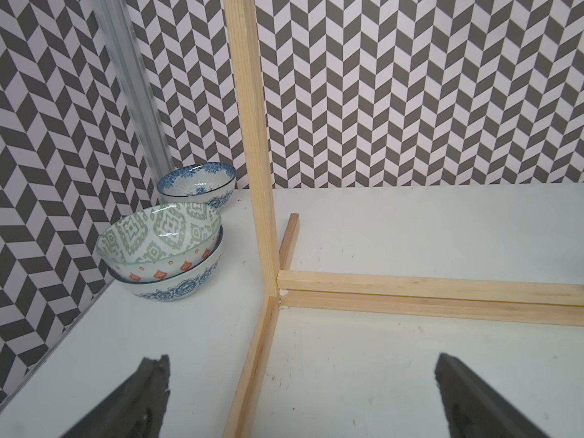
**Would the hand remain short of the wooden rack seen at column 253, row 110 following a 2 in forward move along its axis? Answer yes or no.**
yes

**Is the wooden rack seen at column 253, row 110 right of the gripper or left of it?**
left

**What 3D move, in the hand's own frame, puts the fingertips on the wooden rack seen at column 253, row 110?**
left 1.0 in / up 2.1 in / forward 5.9 in

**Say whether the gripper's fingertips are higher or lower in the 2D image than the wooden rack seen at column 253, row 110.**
lower

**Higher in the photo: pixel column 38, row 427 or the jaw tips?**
the jaw tips

